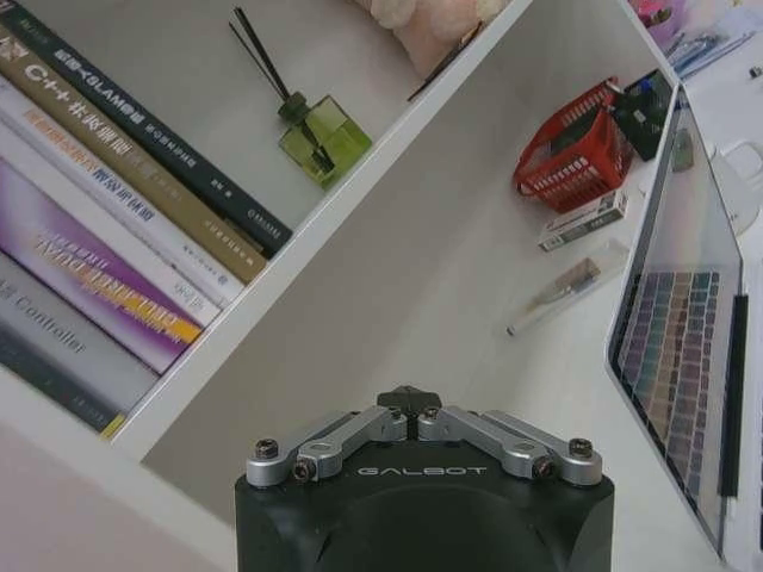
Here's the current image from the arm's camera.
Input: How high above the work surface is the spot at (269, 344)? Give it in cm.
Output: 27.3 cm
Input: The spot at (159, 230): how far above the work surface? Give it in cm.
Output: 41.5 cm
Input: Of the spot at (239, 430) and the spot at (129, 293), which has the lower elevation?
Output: the spot at (239, 430)
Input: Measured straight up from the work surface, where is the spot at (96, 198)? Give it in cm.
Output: 45.9 cm
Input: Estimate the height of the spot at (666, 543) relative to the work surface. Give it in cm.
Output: 0.0 cm
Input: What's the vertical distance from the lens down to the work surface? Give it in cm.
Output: 36.0 cm
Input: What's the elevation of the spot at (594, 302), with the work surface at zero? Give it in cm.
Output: 0.0 cm
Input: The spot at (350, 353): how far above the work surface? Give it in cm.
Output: 18.4 cm
